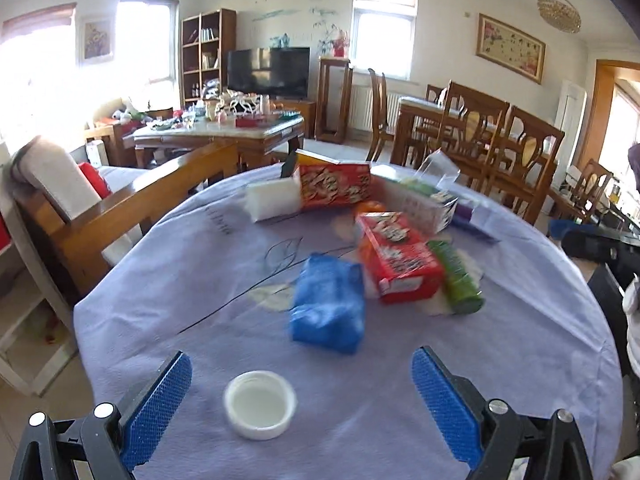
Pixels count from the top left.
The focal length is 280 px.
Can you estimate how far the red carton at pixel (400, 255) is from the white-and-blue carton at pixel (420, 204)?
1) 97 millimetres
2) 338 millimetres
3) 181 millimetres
1)
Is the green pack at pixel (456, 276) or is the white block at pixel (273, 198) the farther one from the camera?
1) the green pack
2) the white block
2)
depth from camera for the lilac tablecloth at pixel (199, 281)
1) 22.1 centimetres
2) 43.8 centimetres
1)
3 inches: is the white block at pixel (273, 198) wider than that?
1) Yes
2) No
2)
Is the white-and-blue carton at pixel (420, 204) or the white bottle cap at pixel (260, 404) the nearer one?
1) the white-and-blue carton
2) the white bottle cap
2)
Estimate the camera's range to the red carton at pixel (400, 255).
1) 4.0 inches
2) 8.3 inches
2)
